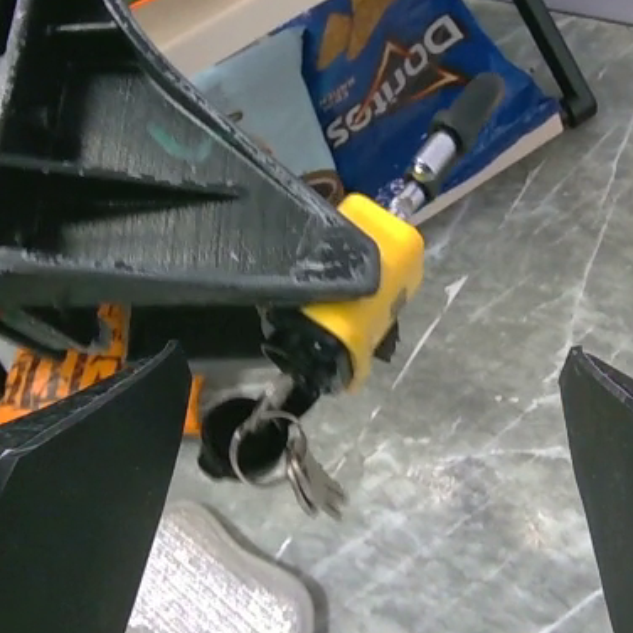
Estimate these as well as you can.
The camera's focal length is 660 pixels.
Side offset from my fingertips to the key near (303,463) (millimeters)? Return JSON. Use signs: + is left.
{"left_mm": 18}
